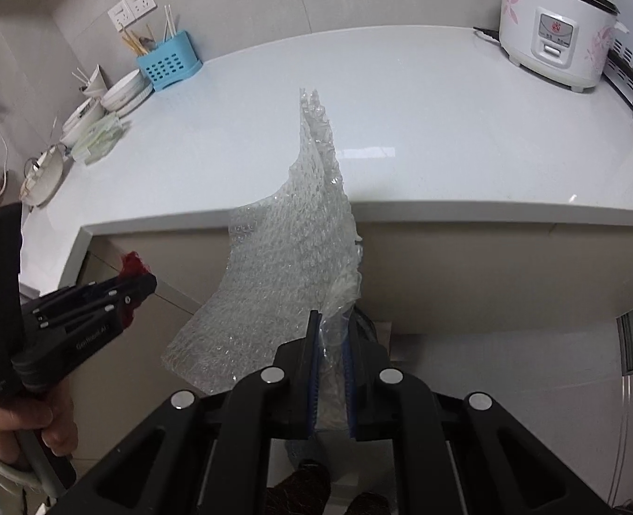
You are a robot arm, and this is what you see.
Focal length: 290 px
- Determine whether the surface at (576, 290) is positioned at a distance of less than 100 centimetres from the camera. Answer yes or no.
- yes
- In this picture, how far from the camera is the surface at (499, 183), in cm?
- 25.8 centimetres
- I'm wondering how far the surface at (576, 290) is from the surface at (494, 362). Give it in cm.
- 51.7 centimetres
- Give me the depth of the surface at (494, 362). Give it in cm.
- 86.5 centimetres
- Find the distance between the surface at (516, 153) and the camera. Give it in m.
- 0.270 metres
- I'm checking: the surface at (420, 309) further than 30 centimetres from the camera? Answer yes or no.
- yes
